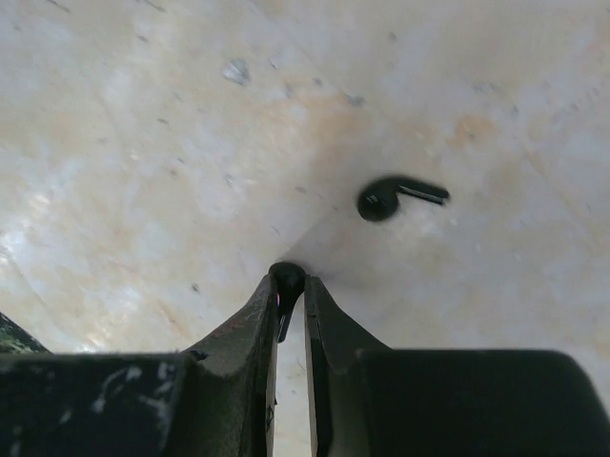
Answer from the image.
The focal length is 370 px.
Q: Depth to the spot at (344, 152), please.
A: 13.7 cm
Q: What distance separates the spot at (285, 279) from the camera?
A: 14.8 cm
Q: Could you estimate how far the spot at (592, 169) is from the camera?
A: 12.9 cm
